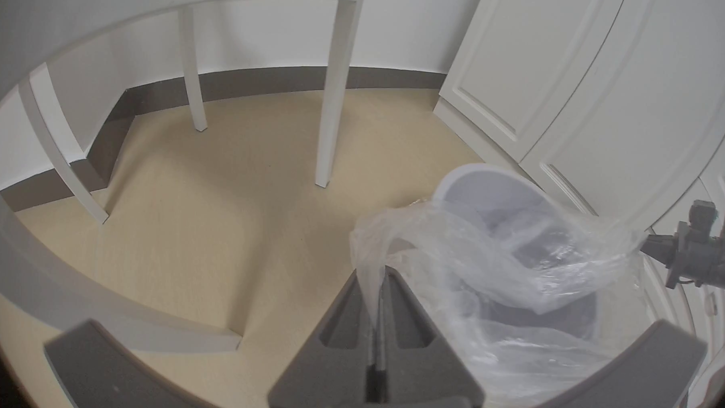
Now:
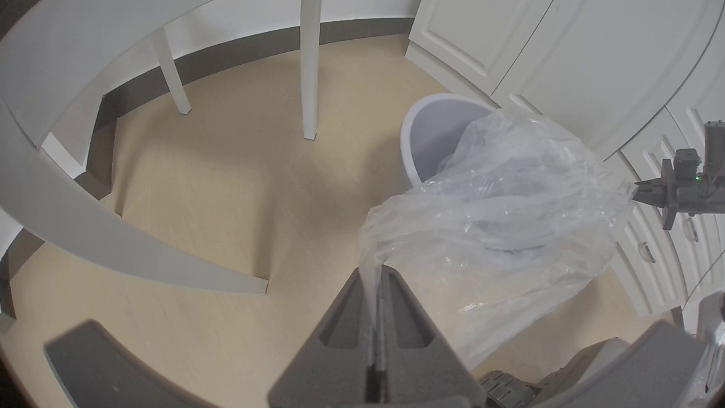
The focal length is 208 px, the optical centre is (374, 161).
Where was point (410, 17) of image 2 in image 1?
[443, 73]
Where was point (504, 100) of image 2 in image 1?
[533, 168]
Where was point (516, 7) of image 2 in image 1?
[553, 71]
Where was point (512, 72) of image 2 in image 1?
[544, 139]
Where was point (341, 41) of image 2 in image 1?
[370, 87]
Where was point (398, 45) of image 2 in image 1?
[427, 100]
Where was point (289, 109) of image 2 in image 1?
[305, 150]
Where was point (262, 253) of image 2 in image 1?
[241, 304]
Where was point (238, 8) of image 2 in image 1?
[274, 37]
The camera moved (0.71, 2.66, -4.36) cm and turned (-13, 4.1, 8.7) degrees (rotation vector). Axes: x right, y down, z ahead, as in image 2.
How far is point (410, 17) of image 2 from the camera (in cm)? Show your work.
In image 1: (443, 73)
Lens distortion: too large to triangulate
Depth ≈ 92.3 cm
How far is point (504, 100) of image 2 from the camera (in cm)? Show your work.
In image 1: (533, 168)
Lens distortion: too large to triangulate
Depth ≈ 58.5 cm
